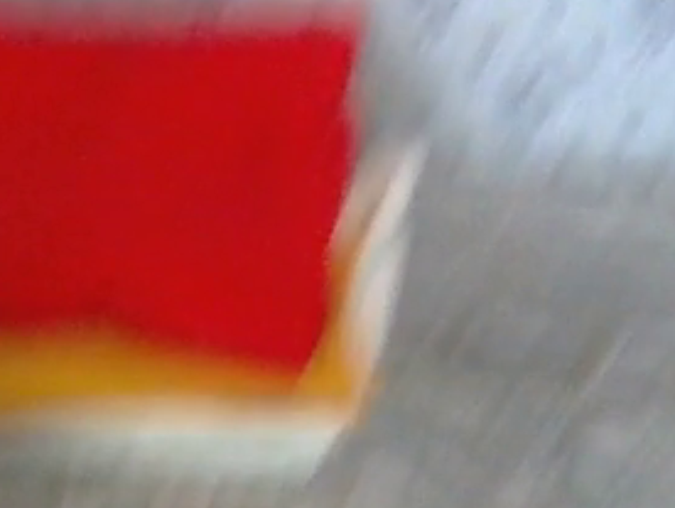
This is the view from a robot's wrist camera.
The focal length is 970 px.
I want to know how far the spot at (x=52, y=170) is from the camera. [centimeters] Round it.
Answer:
Roughly 38 cm.
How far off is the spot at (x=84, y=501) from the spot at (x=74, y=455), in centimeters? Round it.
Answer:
It's about 2 cm.
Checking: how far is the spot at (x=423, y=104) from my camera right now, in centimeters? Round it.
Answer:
The camera is 53 cm from the spot at (x=423, y=104).
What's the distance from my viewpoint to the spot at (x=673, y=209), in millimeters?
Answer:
519 mm from the camera.
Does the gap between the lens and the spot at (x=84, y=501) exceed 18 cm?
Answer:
yes
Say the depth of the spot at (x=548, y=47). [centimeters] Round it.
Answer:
50 cm or so.
